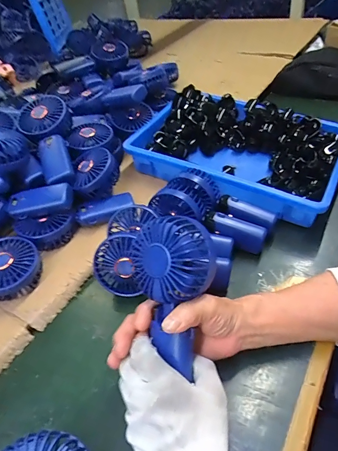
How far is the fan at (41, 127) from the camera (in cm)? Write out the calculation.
Opposite edges: (45, 94), (48, 184)
Real size: about 15.3 cm
Size in the image = sqrt((48 - 45)^2 + (184 - 94)^2) = 90 px
Focal length: about 330 px
Depth = focal length * real size / size in the image = 330 * 15.3 / 90 = 56.1 cm
